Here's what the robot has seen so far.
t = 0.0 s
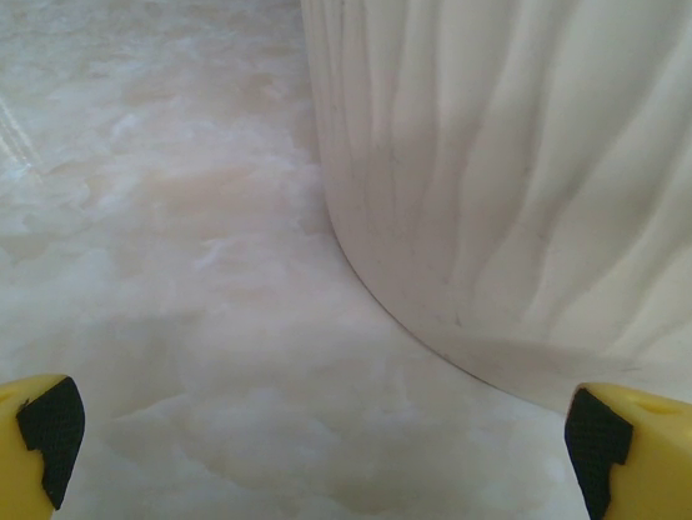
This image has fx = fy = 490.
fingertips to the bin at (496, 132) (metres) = 0.060
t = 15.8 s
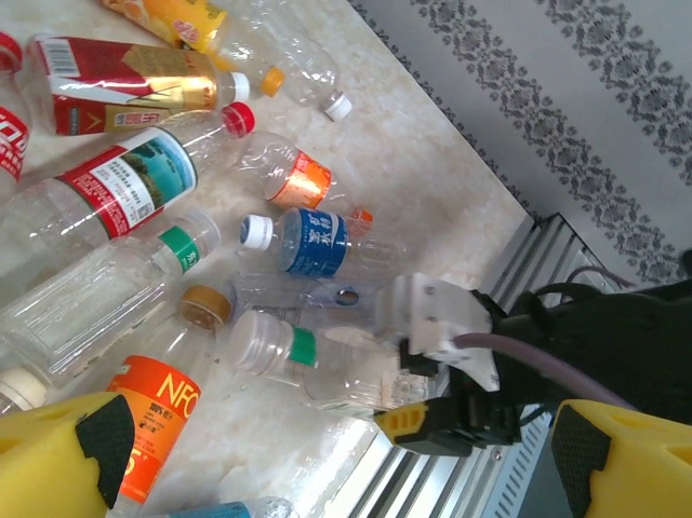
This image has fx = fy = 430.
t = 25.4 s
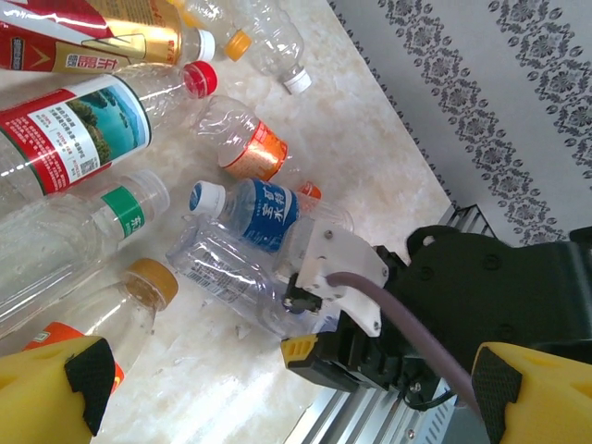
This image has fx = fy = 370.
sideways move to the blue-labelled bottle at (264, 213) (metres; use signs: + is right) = -0.024
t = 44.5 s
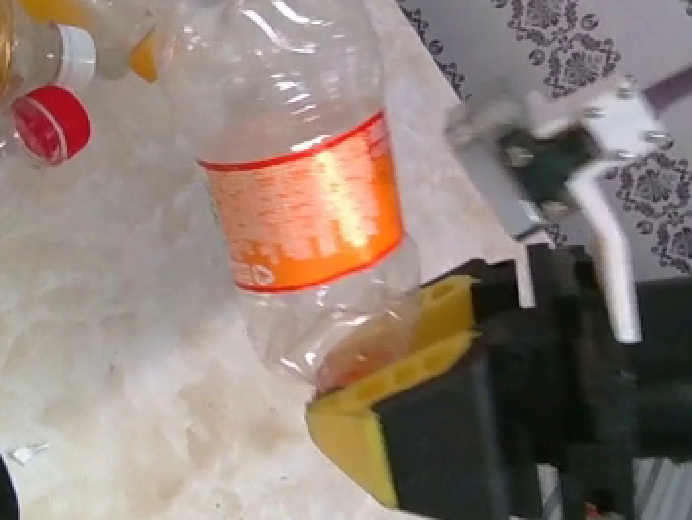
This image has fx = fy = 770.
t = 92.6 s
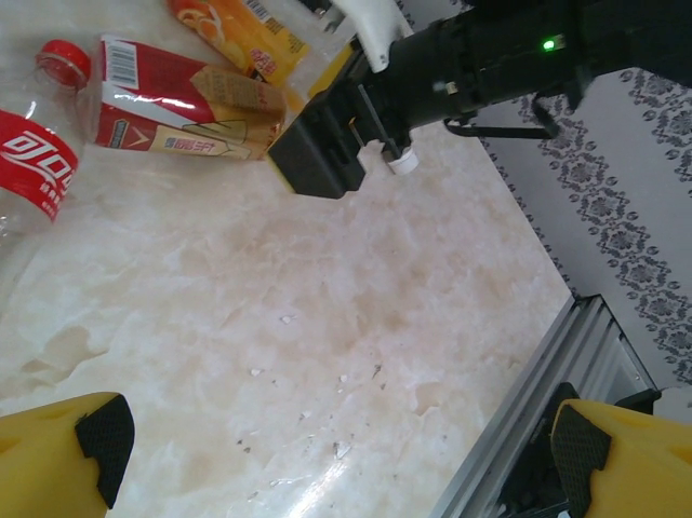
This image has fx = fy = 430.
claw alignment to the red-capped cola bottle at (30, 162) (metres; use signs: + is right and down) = (-0.173, -0.020)
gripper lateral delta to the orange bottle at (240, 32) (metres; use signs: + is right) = -0.089
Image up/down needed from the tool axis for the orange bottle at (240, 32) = up
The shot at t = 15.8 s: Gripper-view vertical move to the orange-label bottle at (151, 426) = down
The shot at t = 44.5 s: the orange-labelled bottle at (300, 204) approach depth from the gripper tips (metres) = 0.125
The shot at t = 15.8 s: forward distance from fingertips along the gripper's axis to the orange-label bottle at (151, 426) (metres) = 0.119
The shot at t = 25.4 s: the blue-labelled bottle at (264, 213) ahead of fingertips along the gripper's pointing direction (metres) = 0.213
